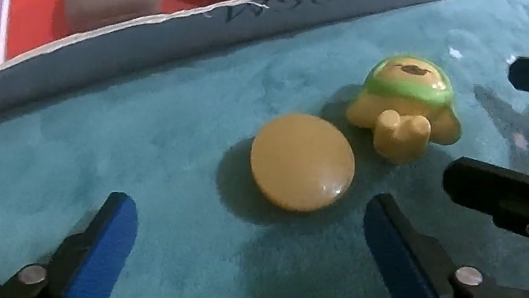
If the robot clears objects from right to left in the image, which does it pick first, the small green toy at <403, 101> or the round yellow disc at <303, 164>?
The small green toy
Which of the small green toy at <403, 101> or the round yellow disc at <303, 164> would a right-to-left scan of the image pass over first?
The small green toy
